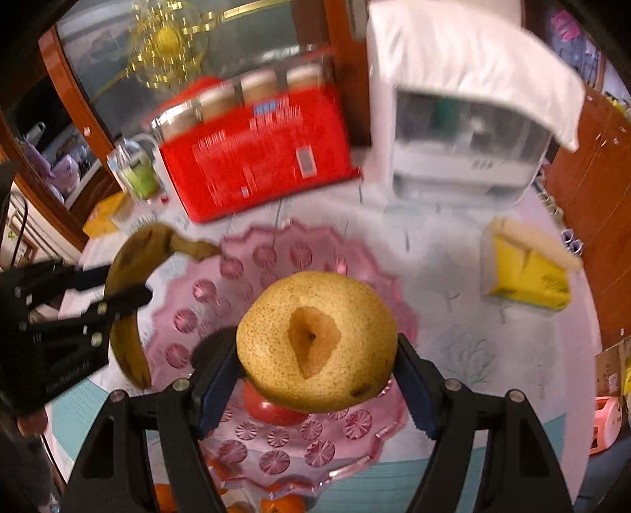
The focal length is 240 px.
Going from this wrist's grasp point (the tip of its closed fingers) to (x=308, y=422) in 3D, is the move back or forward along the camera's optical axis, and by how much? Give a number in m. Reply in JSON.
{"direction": "forward", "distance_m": 0.071}

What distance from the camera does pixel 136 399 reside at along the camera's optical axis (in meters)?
0.061

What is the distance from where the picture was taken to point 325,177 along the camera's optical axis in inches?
13.77

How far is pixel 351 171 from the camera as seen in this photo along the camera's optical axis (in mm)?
360

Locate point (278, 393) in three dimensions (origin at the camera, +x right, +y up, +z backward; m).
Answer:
(-0.015, -0.049, -0.087)

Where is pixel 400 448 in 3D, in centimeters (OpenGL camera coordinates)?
(8.7, -18.1, -18.7)

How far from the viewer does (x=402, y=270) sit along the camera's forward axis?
288 millimetres

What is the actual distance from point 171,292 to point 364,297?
0.241m

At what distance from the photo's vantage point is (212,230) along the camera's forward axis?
0.376 m

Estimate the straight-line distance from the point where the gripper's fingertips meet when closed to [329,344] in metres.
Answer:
0.043

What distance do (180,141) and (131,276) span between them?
246 millimetres

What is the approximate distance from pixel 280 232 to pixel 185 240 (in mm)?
134

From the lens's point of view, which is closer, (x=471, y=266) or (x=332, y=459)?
(x=332, y=459)

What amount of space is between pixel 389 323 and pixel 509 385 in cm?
24.4

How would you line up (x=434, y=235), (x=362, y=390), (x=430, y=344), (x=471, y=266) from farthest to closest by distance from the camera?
1. (x=434, y=235)
2. (x=471, y=266)
3. (x=430, y=344)
4. (x=362, y=390)

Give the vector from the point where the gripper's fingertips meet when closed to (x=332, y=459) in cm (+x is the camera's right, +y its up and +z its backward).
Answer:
(1.2, -11.6, -2.2)

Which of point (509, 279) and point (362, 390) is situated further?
point (509, 279)

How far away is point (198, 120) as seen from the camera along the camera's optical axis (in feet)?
0.900

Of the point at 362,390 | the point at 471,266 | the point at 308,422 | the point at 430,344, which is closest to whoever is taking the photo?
the point at 362,390

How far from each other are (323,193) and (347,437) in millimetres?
337

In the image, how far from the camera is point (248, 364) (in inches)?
3.56

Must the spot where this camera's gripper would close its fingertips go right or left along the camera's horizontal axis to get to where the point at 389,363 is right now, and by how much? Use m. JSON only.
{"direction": "right", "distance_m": 0.029}

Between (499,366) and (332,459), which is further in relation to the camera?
(499,366)

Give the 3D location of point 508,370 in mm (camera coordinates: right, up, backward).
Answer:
(227, -117, -198)

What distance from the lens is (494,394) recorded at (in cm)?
19.1

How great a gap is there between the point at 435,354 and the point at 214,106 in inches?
16.96

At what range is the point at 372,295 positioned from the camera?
0.099 m
